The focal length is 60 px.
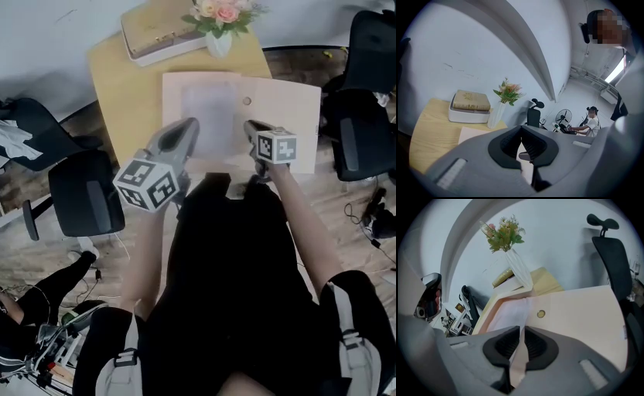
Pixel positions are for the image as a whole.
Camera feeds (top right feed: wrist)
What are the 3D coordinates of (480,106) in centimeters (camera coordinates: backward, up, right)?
(-31.9, -5.5, -26.0)

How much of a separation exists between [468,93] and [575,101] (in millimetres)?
3886

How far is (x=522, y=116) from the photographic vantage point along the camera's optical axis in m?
1.21

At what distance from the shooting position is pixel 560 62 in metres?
0.88

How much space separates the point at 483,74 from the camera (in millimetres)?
396

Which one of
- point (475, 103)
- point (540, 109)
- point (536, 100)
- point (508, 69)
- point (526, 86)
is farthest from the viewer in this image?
point (540, 109)

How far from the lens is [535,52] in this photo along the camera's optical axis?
1.720 ft

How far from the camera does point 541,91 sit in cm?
124.7

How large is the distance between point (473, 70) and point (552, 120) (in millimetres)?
3375

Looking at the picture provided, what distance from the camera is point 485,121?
368mm

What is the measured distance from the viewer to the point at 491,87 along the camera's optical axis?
0.50 metres

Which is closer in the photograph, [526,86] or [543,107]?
[526,86]

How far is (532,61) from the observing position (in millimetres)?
670

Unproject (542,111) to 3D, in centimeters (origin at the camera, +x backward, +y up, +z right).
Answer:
(-218.8, -54.5, 84.7)

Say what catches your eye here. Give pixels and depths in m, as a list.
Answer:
- thin white strip (521, 150): 0.328 m

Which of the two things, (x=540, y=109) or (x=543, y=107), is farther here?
(x=540, y=109)

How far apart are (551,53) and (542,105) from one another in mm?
903

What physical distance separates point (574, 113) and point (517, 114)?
3.12 metres
